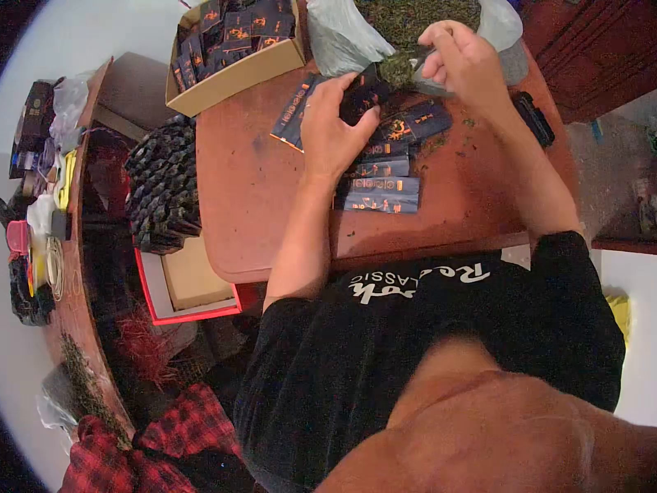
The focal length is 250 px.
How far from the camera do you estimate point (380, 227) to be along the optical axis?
387mm

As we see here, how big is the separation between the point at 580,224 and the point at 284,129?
498mm

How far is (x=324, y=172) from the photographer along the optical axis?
0.302 metres

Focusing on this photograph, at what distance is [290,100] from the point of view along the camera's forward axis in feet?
1.260

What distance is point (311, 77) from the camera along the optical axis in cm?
36.1

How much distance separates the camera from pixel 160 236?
1.798ft

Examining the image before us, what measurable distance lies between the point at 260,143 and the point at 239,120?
0.249ft

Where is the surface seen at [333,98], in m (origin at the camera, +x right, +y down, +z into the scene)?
(0.002, -0.176, 0.264)

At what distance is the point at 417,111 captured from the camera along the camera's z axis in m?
0.332

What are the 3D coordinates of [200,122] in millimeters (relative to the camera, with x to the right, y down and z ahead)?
(-279, -261, 442)

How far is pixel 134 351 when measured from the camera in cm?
74.9

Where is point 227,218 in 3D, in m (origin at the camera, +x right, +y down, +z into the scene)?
(-0.187, -0.050, 0.439)

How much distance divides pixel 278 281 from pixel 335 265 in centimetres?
9.9

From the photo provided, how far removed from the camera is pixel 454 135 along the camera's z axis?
1.149 feet

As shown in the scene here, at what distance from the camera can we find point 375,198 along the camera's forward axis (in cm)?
37.0
